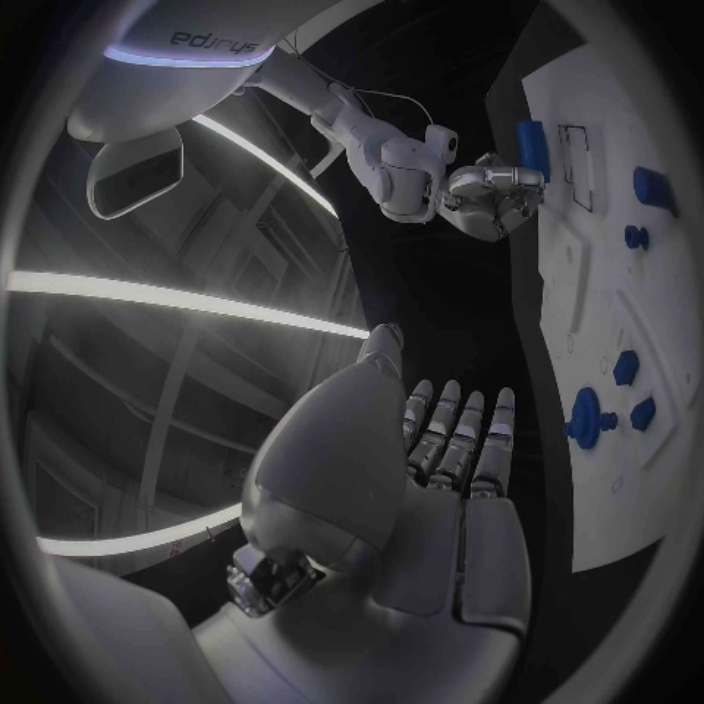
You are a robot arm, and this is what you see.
> What's the distance from my viewpoint to pixel (216, 187), in cm?
197
> Is pixel (176, 357) more than 69 cm from where the picture was taken?
Yep.
> Camera-to-pixel (197, 420) range, in cm?
189
> Could you figure out which of pixel (219, 429) and pixel (319, 165) is farther away?
pixel (219, 429)
> In this picture, how far from the camera is pixel (206, 247), in cm?
203
> What is the depth value of pixel (314, 367), in cm?
395
